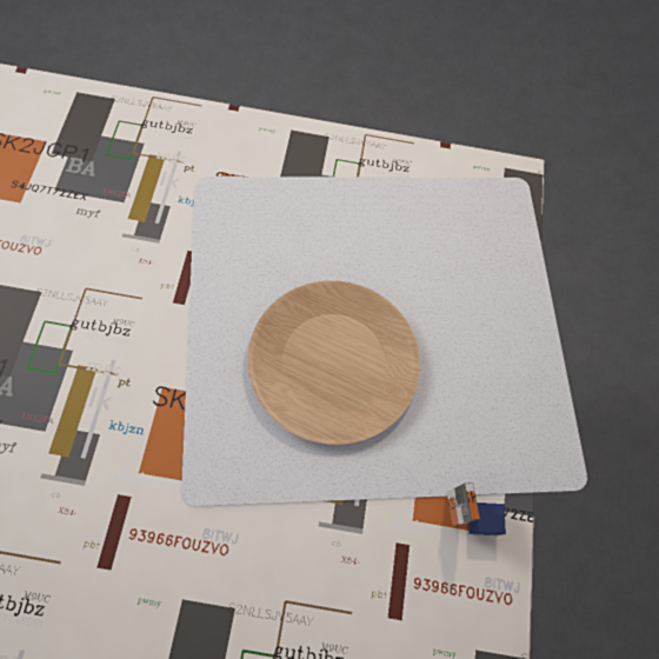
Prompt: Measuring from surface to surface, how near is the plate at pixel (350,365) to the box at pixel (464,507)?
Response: 98 millimetres

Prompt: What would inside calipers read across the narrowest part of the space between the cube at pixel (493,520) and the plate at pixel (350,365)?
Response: 125 millimetres

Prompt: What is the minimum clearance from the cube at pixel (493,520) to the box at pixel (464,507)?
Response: 10 millimetres

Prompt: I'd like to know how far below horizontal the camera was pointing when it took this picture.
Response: 68°

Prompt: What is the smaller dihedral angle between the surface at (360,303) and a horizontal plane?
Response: 19°

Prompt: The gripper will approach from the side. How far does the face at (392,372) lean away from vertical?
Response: 72°

